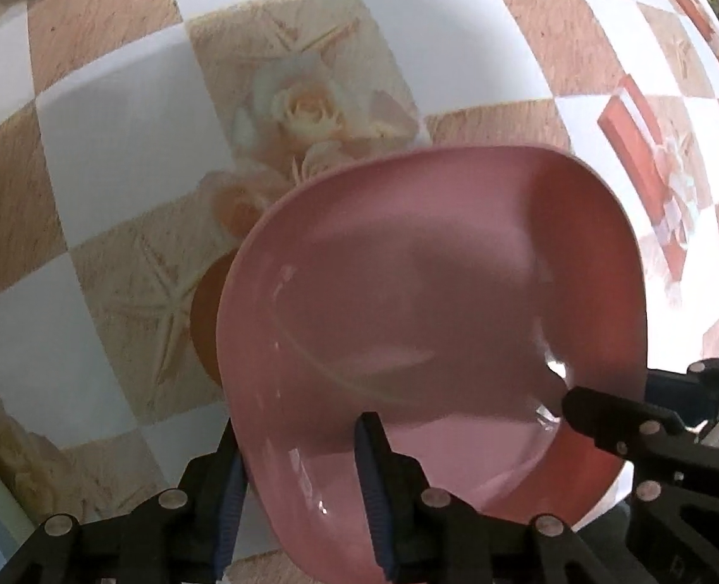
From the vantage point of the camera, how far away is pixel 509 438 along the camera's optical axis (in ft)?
0.48

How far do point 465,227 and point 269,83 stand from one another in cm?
9.2

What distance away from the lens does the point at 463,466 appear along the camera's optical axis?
141 millimetres

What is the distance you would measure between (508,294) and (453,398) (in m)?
0.04

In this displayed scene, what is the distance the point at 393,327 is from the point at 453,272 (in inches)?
1.13

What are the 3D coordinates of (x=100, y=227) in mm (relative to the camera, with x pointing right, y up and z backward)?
(-99, 27, -125)

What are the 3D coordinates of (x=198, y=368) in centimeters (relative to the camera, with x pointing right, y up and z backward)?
(-6.0, -2.9, -13.5)

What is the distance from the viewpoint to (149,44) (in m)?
0.12

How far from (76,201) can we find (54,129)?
0.04 meters

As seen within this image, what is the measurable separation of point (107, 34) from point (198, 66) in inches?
2.08

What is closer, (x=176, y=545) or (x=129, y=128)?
(x=176, y=545)

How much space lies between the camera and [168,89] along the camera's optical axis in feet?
0.41

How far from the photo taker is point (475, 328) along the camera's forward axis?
13.9 centimetres

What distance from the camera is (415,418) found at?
13.7 centimetres

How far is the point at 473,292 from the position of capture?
137mm

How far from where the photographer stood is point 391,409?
135 millimetres

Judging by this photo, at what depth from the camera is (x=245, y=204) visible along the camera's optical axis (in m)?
0.13

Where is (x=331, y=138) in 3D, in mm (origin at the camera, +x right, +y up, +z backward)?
(-9, 59, -142)

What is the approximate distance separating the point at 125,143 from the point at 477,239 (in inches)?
5.43
